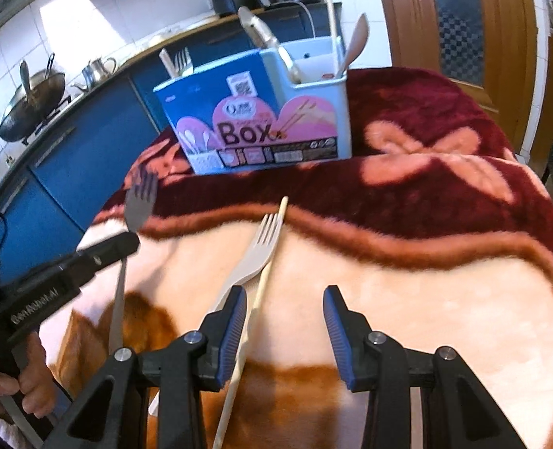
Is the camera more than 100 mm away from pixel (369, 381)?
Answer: Nope
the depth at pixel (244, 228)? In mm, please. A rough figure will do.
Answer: Its depth is about 192 mm.
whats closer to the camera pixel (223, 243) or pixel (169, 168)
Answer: Pixel (223, 243).
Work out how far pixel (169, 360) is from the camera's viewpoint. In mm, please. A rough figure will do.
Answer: Maybe 65 mm.
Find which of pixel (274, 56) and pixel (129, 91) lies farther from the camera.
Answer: Pixel (129, 91).
